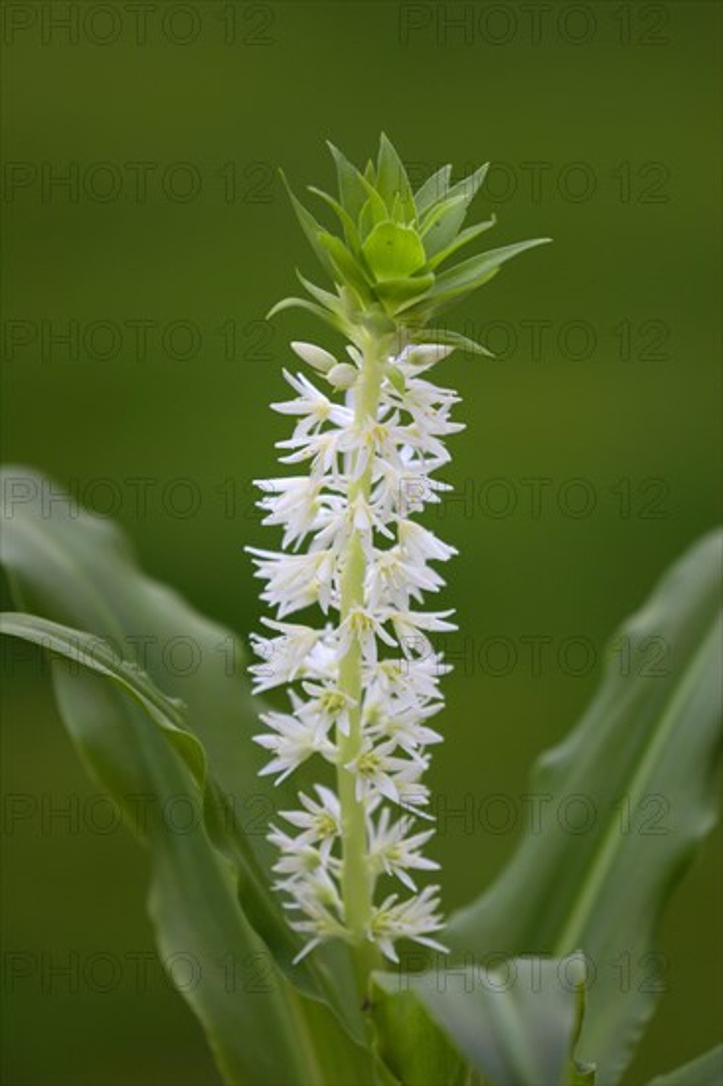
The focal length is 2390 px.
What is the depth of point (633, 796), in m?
0.789
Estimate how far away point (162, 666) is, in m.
0.795
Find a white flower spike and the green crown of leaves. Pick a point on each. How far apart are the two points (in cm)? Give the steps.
White flower spike: at (362, 563), depth ~ 68.6 cm
Green crown of leaves: at (396, 249), depth ~ 66.1 cm
Offset across the image ~ 8.8 cm
Depth offset = 68.6 - 66.1 = 2.5 cm
Straight-line distance = sqrt(offset across the image**2 + depth offset**2) = sqrt(8.8**2 + 2.5**2) = 9.1 cm
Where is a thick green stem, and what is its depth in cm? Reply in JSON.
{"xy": [350, 686], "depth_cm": 69.5}
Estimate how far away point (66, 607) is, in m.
0.776
